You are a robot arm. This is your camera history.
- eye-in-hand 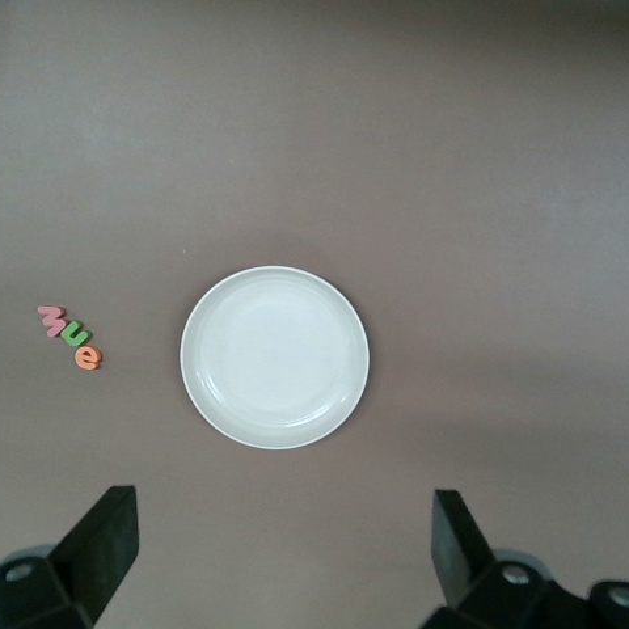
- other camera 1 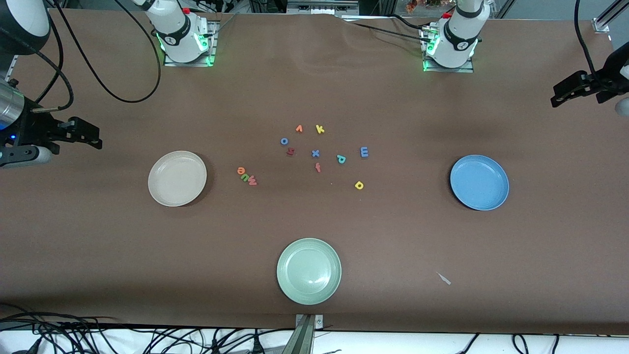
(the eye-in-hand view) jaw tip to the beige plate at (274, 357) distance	39.2 cm
